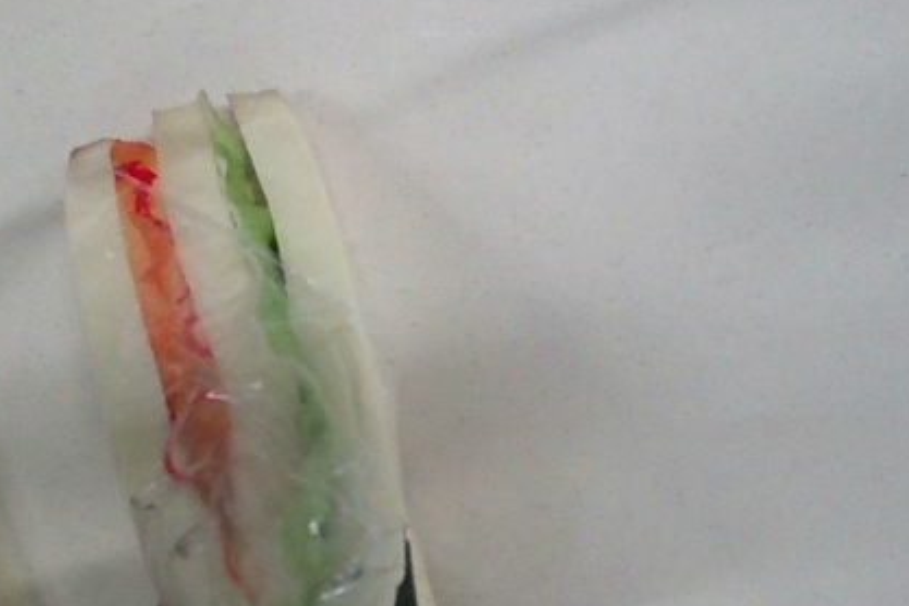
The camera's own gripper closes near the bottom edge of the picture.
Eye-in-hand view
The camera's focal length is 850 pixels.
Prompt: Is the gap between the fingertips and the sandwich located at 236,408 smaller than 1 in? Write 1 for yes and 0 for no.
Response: 0

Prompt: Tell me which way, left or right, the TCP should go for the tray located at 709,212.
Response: Right, that's it.

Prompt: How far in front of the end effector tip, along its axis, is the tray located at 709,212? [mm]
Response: 34 mm from the fingertips.

